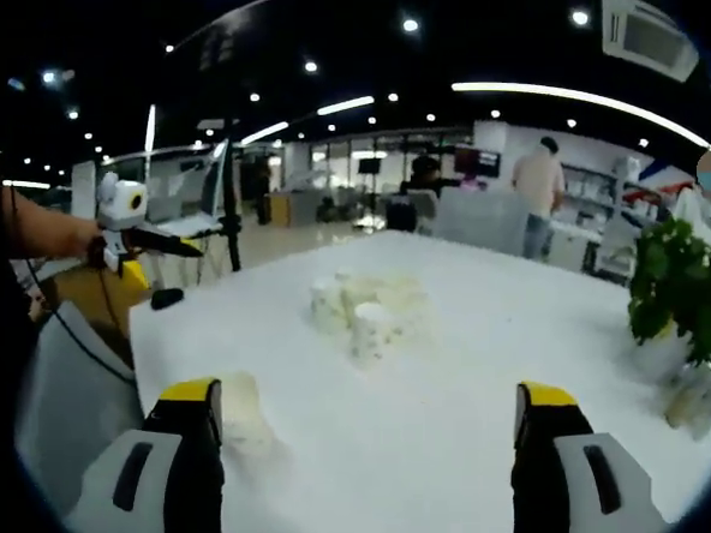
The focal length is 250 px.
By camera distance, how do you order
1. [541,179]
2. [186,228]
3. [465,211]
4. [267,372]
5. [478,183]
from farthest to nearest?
[478,183] → [541,179] → [465,211] → [186,228] → [267,372]

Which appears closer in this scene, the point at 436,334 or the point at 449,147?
the point at 436,334

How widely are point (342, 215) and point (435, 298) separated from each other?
17.334ft

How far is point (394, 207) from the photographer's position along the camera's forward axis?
14.911 ft

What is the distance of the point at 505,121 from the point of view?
379.2 cm

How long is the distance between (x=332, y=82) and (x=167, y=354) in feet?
14.543

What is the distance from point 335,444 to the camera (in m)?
0.225

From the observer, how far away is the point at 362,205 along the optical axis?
18.594 ft

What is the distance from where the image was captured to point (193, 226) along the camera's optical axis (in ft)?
2.158

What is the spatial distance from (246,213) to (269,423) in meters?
6.064

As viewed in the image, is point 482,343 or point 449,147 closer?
point 482,343

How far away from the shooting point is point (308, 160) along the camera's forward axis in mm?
5515

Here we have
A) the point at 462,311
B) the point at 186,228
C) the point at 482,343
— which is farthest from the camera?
the point at 186,228

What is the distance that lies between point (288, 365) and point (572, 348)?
515 mm

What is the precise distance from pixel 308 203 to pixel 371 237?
455.6 centimetres

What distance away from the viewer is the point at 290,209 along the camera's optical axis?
17.020ft

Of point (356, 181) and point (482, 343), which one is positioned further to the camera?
point (356, 181)

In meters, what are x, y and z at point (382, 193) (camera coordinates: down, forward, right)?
(-1.617, 5.487, 0.593)

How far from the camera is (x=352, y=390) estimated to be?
307mm

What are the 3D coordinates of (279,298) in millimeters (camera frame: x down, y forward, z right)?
(72, 564, -175)

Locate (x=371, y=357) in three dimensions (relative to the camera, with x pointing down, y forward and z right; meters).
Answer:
(0.127, 0.342, 0.022)

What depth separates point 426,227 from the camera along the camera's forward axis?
228.1 centimetres

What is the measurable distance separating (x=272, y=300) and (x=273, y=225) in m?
5.316
